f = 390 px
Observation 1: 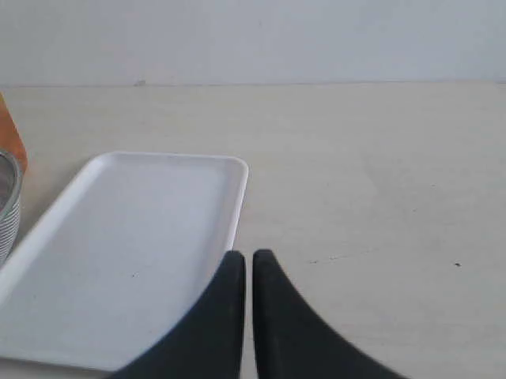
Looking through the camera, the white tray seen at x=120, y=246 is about 37.9cm away.
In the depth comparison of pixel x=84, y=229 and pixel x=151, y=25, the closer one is pixel x=84, y=229.
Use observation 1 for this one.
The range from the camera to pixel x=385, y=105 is 60.8cm.
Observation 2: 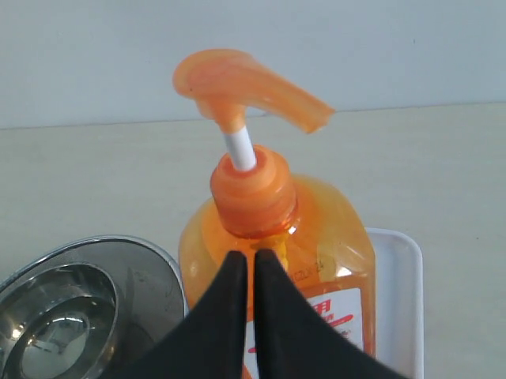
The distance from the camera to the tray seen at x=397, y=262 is 39.7cm.
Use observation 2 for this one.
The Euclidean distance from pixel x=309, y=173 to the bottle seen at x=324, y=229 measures 36.3cm.
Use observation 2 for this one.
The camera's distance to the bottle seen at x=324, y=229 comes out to 17.6cm.
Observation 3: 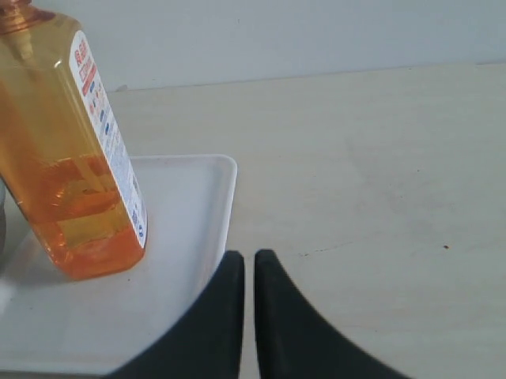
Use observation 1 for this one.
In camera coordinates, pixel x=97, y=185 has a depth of 45.8cm.
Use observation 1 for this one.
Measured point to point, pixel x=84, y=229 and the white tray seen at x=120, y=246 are 4.9cm apart.
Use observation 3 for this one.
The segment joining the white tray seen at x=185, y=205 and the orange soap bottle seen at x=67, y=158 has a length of 16.3cm.
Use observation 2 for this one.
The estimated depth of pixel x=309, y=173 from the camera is 53.6cm.
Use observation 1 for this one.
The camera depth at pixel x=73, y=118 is 60.6cm.
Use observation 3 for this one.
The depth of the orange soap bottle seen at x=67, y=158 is 27.5cm.
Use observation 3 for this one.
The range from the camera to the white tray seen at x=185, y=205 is 42.0cm.
